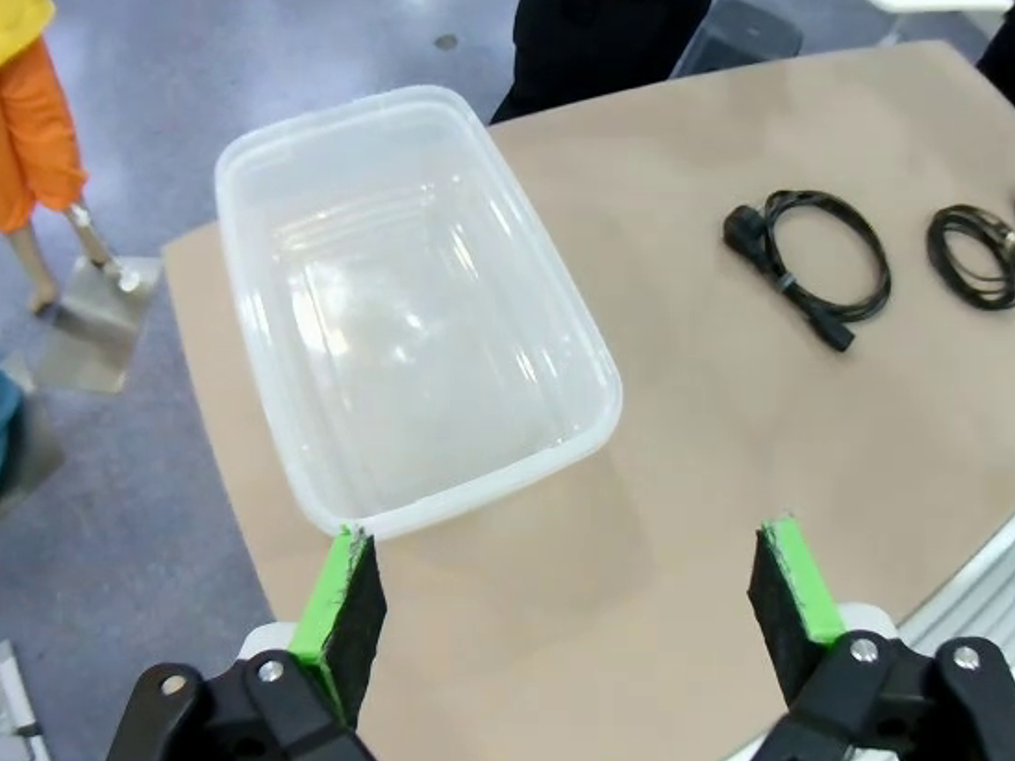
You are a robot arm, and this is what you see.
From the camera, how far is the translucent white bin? approximately 20.3 in
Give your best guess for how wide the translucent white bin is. approximately 8.3 in
